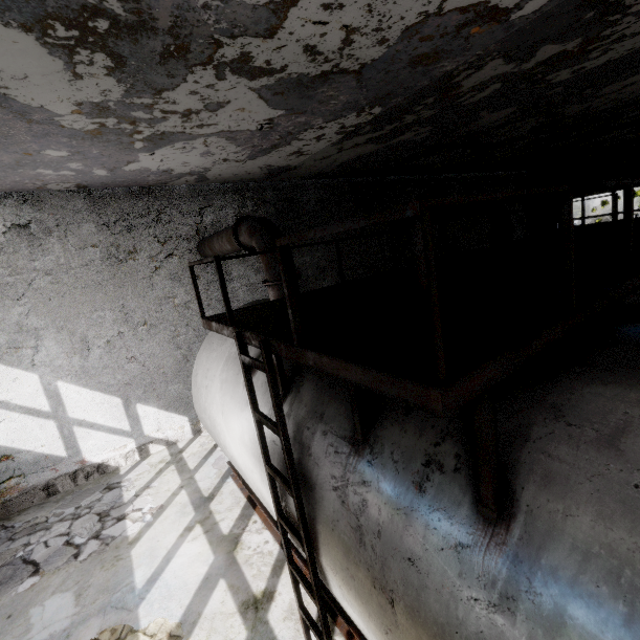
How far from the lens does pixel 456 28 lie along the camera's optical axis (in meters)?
4.00

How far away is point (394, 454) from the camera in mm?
2447

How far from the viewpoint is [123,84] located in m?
4.02

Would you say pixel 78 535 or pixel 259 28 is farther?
pixel 78 535

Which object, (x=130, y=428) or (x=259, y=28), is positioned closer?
(x=259, y=28)

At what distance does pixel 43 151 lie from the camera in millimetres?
5527

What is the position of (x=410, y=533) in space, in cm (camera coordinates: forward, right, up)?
(216, 58, -138)

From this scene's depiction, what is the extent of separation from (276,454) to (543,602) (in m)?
2.64

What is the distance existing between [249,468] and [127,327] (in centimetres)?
610

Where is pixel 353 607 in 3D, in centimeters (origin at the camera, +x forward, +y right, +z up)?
(272, 27, -232)

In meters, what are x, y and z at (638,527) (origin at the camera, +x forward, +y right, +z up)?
(1.41, 1.36, -0.88)

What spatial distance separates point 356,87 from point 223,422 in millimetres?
5527

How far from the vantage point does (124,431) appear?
28.9 feet

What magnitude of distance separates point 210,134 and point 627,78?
329 inches

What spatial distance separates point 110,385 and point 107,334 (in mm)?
1308

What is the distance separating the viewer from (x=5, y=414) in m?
7.53

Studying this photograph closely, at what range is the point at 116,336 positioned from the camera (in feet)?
28.1

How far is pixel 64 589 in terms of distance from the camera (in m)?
5.52

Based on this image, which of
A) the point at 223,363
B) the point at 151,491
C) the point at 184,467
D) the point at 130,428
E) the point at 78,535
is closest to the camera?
the point at 223,363

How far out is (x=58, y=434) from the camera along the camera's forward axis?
8.07 metres

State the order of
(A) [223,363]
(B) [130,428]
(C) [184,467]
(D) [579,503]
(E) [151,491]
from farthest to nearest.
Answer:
(B) [130,428], (C) [184,467], (E) [151,491], (A) [223,363], (D) [579,503]

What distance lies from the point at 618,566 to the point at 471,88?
274 inches

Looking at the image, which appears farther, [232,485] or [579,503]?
[232,485]
